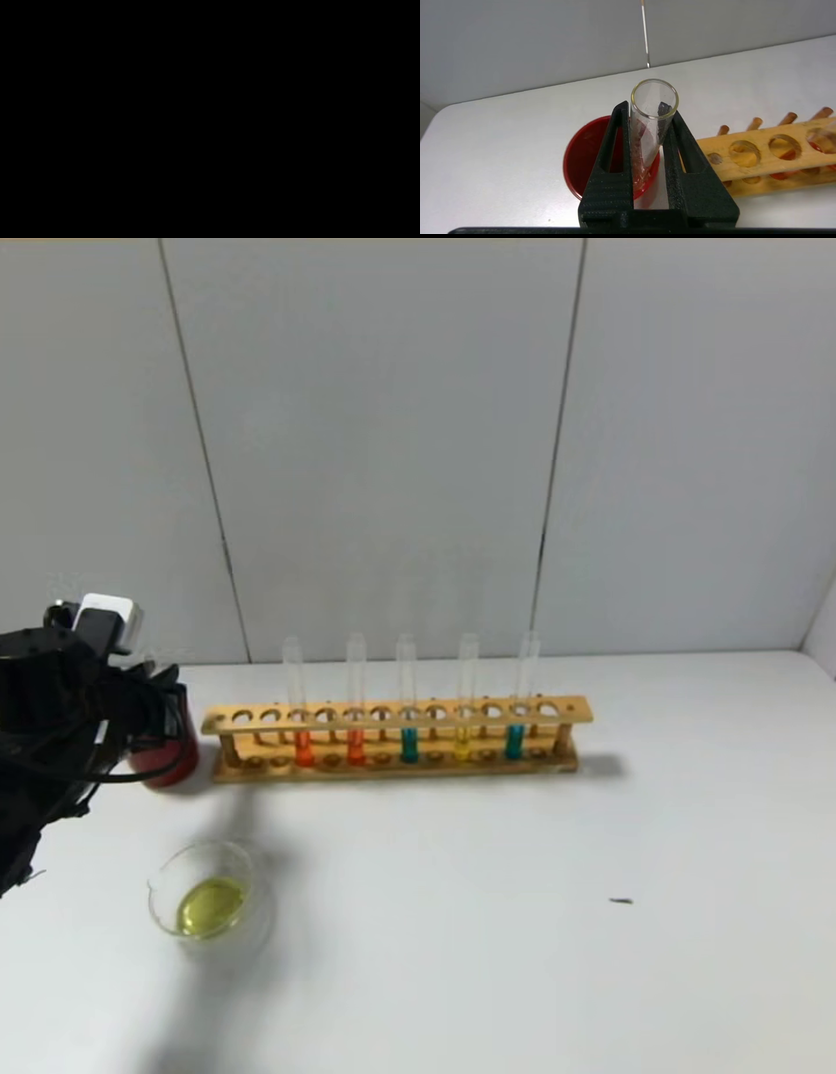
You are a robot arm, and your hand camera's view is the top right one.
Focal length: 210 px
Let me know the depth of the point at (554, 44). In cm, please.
About 30.4 cm

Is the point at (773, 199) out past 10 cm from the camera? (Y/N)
Y

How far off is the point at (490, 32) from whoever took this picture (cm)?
About 28.0 cm

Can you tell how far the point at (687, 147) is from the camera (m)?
About 0.097 m

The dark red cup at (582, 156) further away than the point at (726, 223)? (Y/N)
Y

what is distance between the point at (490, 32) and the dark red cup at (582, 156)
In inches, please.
About 8.7 in

